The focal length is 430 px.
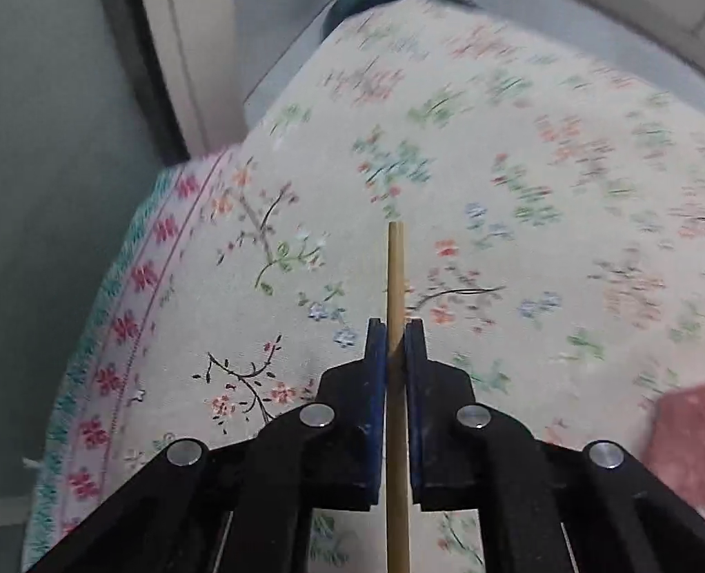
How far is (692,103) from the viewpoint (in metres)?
0.702

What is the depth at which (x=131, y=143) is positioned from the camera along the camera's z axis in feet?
0.752

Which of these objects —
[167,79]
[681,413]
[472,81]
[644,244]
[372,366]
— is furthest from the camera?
[472,81]

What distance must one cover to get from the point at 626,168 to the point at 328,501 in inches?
11.92

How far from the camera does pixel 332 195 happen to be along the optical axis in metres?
0.237

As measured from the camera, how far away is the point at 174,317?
0.684ft

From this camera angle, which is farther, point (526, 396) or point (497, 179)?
point (497, 179)

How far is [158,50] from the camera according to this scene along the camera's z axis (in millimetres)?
185

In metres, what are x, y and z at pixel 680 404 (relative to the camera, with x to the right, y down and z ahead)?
(0.177, 0.073, 0.178)

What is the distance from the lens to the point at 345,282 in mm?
223

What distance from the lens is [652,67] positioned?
723 millimetres

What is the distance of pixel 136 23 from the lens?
168 mm

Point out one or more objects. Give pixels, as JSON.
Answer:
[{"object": "bamboo chopstick", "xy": [397, 275]}]

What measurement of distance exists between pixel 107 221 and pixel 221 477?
224 millimetres

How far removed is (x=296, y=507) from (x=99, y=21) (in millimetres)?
216

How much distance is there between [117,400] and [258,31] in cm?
50.8

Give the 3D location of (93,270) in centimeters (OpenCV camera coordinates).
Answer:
(-16.4, -0.4, 23.3)

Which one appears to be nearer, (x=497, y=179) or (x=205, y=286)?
(x=205, y=286)
